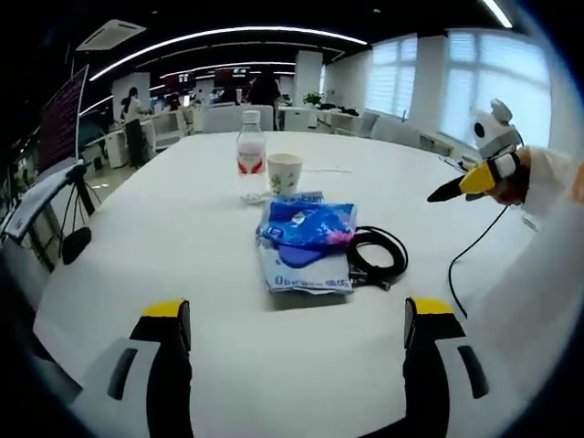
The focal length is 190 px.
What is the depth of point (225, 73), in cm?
247.5
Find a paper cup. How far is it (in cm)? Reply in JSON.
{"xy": [285, 166], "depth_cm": 34.8}
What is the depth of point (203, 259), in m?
0.25
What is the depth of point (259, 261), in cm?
25.9
